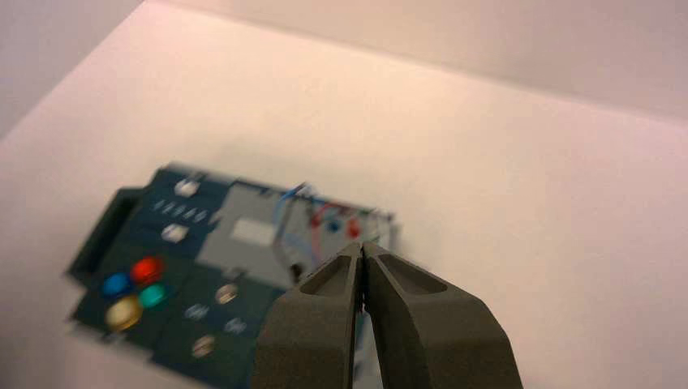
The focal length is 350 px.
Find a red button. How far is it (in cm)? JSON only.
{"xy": [147, 271], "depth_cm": 37.2}
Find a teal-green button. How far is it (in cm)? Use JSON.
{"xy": [151, 295], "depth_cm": 36.0}
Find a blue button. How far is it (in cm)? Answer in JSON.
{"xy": [115, 284], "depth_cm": 37.0}
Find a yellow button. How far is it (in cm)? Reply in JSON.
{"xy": [122, 315], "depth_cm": 35.3}
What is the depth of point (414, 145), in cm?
51.6
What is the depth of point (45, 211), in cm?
52.4
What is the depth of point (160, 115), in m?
0.588
